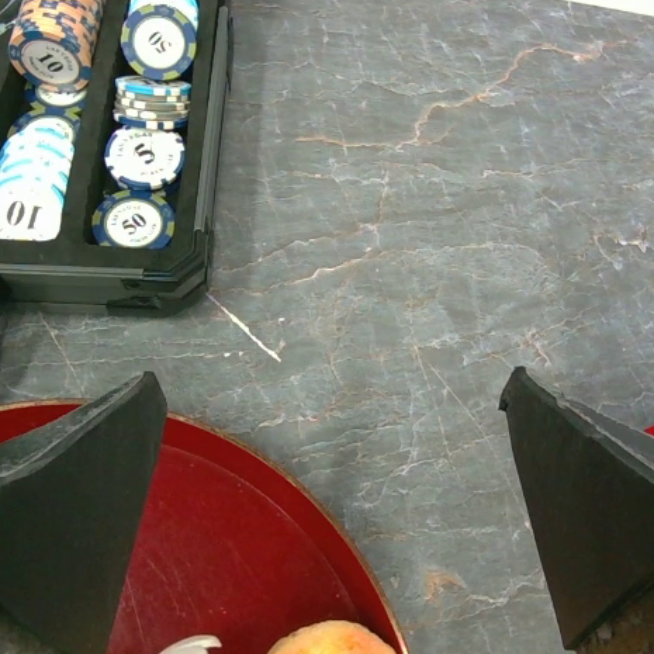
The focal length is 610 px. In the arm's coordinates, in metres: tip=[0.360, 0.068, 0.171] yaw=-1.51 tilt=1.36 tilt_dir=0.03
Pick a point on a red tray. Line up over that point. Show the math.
Red tray: at (245, 570)
Spot straight below the gripper: (296, 494)
Offset right in the picture ≈ -0.021 m
Offset up in the picture ≈ -0.030 m
Picture right, in the arm's axes = (cos(yaw), sin(yaw)) = (cos(-1.51), sin(-1.51)) = (0.061, -0.998)
Picture up, in the arm's axes = (-sin(yaw), cos(yaw)) = (0.998, 0.061)
Move = offset right * picture right + offset up * picture up = -0.021 * (0.061, -0.998) + (-0.030) * (0.998, 0.061) = (-0.031, 0.019) m
Goal = tip + move = (0.360, 0.068) + (-0.031, 0.019) = (0.329, 0.087) m
Distance to move = sqrt((-0.031)^2 + 0.019^2) = 0.036 m
Lined up before the move (within 0.02 m)? 0.036 >= 0.02, so no
